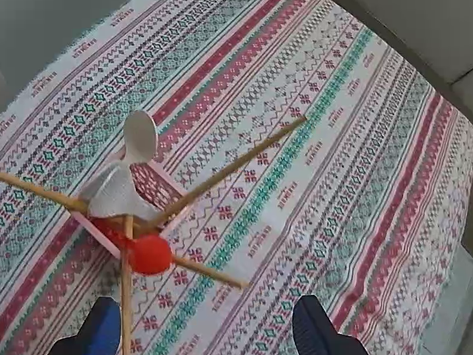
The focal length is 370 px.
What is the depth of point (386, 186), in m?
0.467
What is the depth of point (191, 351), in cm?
36.9
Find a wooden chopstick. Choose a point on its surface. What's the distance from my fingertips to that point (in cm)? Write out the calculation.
Where the fingertips would meet: pixel (211, 311), depth ≈ 12.9 cm
Wooden chopstick: pixel (194, 192), depth ≈ 28.1 cm
Forward = object depth - fingertip depth = 28.1 - 12.9 = 15.2 cm
Right of the fingertips ≈ -1.2 cm
Down from the fingertips ≈ -4.9 cm
Total distance = sqrt(forward^2 + right^2 + down^2) = sqrt(15.2^2 + (-1.2)^2 + (-4.9)^2) = 16.0 cm
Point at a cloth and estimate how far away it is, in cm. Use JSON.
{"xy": [350, 214], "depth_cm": 44.6}
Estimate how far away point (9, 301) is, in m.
0.337
